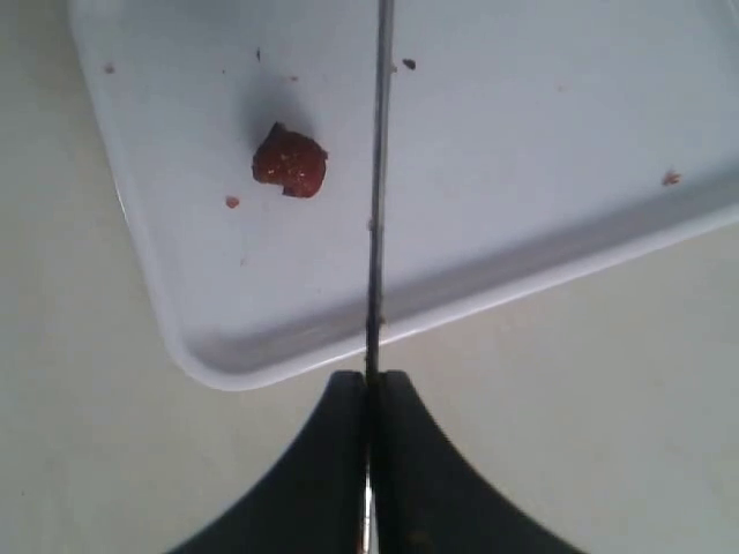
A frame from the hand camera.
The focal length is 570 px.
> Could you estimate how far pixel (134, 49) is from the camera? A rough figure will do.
9 in.
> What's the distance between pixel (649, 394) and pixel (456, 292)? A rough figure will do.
3 in.
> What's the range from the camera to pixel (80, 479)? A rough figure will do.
9 in.
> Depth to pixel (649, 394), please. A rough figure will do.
8 in.
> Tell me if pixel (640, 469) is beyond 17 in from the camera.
No.
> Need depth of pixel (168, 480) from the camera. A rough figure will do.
8 in.
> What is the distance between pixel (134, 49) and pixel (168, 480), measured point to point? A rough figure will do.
7 in.
